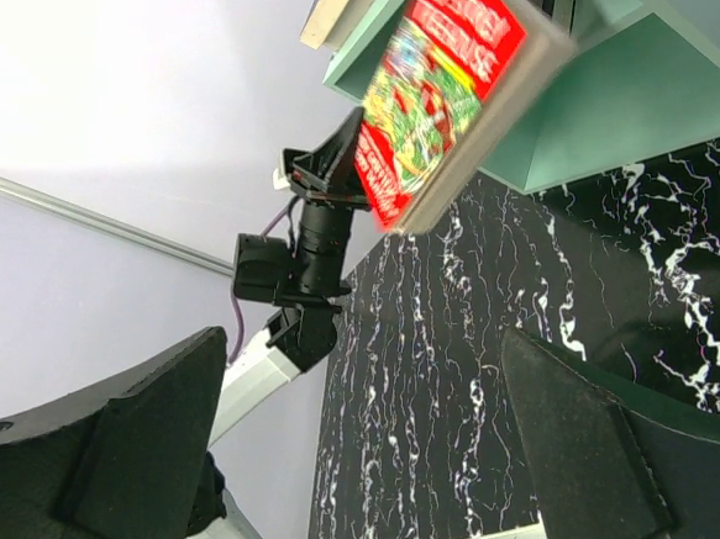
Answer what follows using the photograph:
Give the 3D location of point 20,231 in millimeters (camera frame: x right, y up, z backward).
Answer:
(-757, 85, -1084)

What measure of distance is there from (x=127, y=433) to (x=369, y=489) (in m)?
0.816

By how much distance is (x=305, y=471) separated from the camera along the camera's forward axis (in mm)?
1115

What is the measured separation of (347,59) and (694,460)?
56.1 cm

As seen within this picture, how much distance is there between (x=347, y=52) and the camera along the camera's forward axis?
0.543 metres

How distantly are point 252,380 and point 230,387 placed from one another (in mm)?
26

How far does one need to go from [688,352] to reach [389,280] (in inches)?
26.70

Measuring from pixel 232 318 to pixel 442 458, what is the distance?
28.54 inches

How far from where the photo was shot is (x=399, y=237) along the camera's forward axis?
1103 mm

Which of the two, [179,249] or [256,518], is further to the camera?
[179,249]

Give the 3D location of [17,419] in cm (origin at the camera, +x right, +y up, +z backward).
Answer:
(-5.8, -2.6, -8.2)

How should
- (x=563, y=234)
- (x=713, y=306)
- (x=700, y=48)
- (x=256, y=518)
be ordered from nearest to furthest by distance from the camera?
1. (x=700, y=48)
2. (x=713, y=306)
3. (x=563, y=234)
4. (x=256, y=518)

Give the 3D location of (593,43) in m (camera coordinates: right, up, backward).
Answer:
(0.206, 0.199, -0.421)

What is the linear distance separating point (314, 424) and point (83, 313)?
0.581 metres

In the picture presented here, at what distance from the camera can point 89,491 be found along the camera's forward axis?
0.077 m

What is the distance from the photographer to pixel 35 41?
83.1cm

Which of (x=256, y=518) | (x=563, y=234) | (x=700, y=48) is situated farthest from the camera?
(x=256, y=518)

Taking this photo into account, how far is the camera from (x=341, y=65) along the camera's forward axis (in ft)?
1.859

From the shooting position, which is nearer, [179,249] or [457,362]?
[457,362]

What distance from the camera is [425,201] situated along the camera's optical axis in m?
0.397

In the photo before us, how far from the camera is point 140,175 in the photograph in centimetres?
106.2

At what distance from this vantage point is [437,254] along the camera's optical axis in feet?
2.993

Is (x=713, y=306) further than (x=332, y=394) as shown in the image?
No
